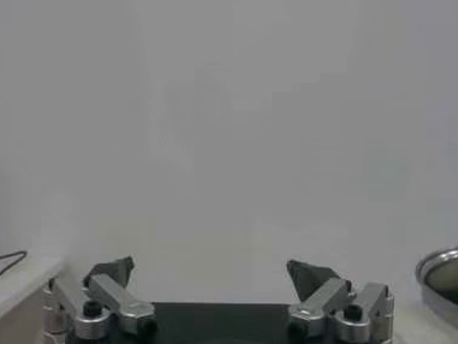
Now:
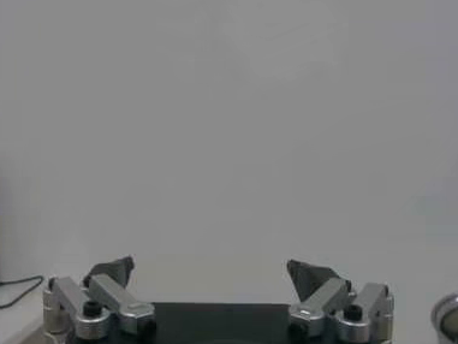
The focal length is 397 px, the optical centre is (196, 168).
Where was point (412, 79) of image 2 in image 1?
[398, 40]
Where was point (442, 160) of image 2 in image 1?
[427, 122]
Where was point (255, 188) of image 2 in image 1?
[240, 154]
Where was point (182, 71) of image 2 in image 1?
[162, 36]
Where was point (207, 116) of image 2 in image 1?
[189, 82]
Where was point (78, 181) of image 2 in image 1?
[59, 152]
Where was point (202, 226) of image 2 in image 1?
[187, 195]
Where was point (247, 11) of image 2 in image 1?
out of view
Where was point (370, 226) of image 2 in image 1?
[356, 190]
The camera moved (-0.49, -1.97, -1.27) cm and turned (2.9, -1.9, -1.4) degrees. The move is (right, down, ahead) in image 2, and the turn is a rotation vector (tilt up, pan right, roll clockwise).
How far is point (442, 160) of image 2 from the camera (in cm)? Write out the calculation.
In image 1: (427, 122)
Lens distortion: small
With the camera's turn undone = (427, 122) rotated by (-2.9, 1.9, 1.4) degrees = (445, 147)
Shift in y = 147 - 160 = -13 px
Pixels from centre = 147 - 168 = -21 px
Depth = (focal length × move down - pixels from centre × move ahead) / shift = (397 × (-1.97) - (-21) × (-1.27)) / (-13) = (-782.09 - 26.67) / (-13) = -808.76 / (-13) = 62.2 cm
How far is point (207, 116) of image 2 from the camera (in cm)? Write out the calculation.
In image 1: (189, 82)
Lens distortion: small
With the camera's turn undone = (189, 82) rotated by (-2.9, 1.9, 1.4) degrees = (204, 103)
Shift in y = 103 - 116 = -13 px
Pixels from centre = 103 - 168 = -65 px
Depth = (focal length × move down - pixels from centre × move ahead) / shift = (397 × (-1.97) - (-65) × (-1.27)) / (-13) = (-782.09 - 82.55) / (-13) = -864.64 / (-13) = 66.5 cm
